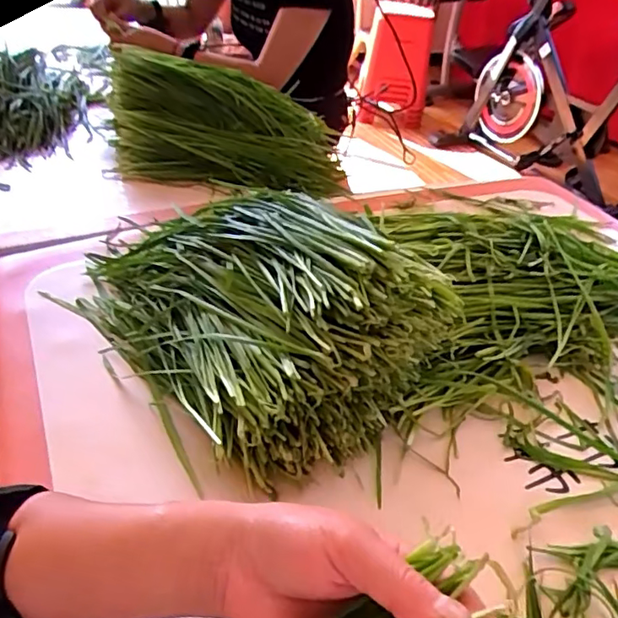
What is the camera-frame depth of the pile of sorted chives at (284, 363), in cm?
47.2
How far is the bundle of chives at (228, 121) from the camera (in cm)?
79.5
